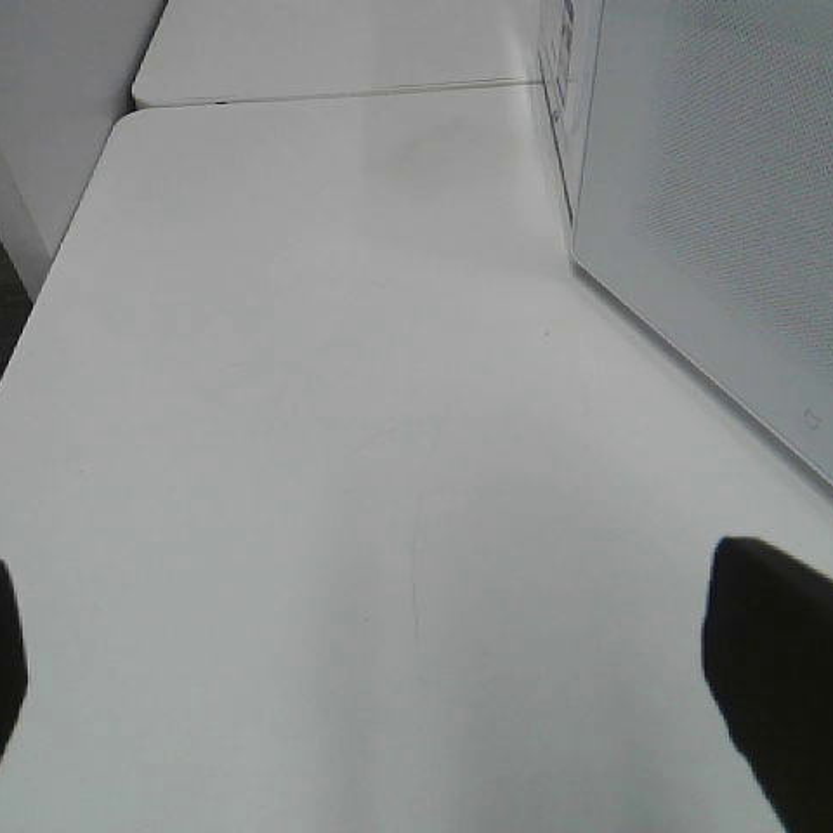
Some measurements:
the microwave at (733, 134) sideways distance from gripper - 0.168 m right
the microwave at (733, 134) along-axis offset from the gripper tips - 0.283 m
